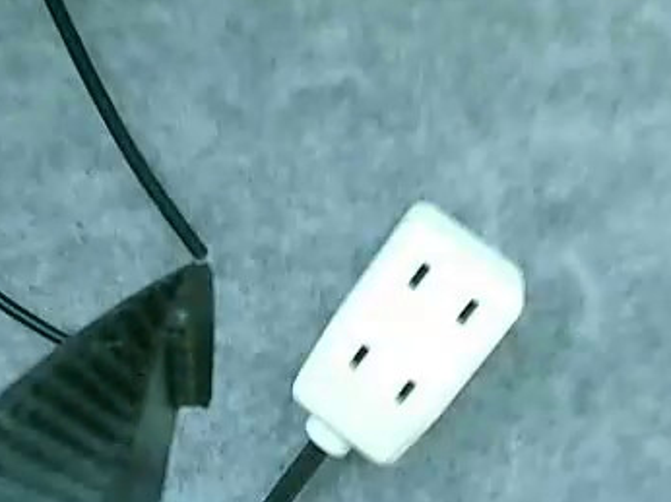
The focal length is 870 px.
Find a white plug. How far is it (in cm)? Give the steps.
Position in the image: (435, 301)
Endpoints: (344, 303), (461, 386)
Size in pixels = sqrt((461 - 344)**2 + (386 - 303)**2) = 143 px
True size ~ 2.9 cm
Depth = focal length * true size / size in pixels = 870 * 2.9 / 143 = 17.6 cm
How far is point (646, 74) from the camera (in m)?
0.18
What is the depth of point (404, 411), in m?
0.18
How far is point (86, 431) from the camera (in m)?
0.09
